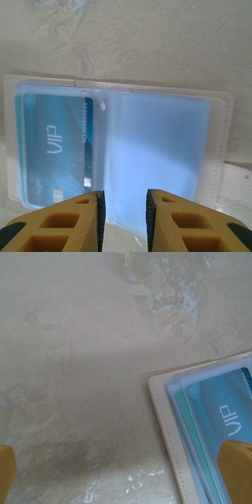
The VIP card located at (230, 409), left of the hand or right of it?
Right.
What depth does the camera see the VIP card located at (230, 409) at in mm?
143 millimetres.
